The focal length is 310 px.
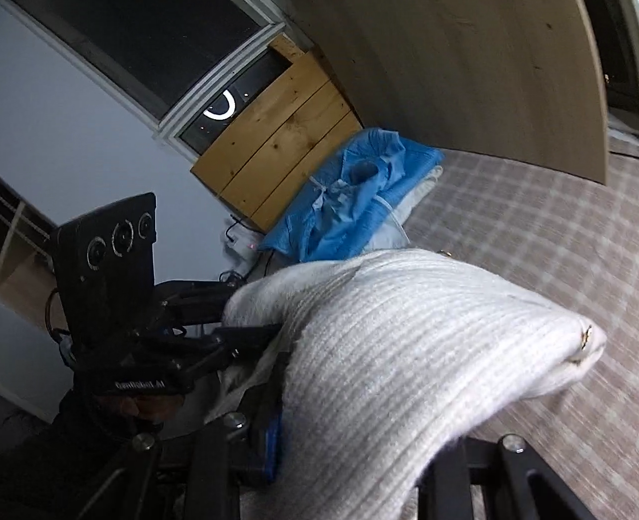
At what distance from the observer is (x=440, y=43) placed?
0.351 m

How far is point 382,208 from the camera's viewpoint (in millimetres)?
465

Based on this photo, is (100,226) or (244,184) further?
(244,184)

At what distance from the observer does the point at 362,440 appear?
66 mm

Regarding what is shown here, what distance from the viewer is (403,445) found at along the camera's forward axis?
6.0 cm

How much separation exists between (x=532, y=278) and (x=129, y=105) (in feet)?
2.790

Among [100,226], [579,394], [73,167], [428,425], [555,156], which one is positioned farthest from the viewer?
[73,167]

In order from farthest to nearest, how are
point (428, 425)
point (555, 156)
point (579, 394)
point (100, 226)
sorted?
point (555, 156)
point (579, 394)
point (100, 226)
point (428, 425)

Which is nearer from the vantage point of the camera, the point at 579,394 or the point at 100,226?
the point at 100,226

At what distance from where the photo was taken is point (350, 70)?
0.572 m

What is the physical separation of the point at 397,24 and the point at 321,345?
0.518m

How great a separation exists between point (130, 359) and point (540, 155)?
0.512 metres

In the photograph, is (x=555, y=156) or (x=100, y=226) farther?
(x=555, y=156)

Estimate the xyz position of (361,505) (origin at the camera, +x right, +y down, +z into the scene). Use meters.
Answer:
(0.010, 0.057, 0.055)

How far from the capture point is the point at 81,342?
0.142 metres

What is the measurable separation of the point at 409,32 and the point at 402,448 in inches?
20.94

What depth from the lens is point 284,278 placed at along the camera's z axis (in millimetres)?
157

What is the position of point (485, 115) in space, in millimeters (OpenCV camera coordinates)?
(253, -228, 390)

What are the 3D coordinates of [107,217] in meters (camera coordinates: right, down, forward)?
(-0.117, -0.026, 0.140)

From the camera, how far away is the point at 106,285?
0.141 meters

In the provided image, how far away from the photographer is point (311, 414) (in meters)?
0.079

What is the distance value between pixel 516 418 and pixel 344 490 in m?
0.260

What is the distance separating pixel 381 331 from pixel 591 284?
1.014ft
